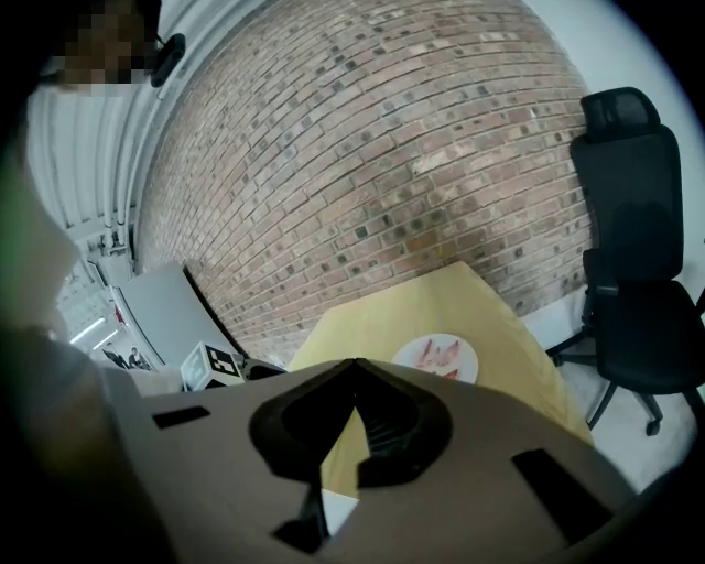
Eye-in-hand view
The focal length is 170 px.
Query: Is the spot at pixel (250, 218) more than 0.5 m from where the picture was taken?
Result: yep
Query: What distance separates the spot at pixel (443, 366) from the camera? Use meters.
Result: 0.238
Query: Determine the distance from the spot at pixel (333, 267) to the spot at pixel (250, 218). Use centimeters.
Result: 46.5
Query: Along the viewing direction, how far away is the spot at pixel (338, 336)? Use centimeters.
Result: 50.9
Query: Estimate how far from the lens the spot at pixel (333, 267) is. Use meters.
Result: 0.687
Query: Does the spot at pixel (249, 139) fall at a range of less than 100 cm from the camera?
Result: yep
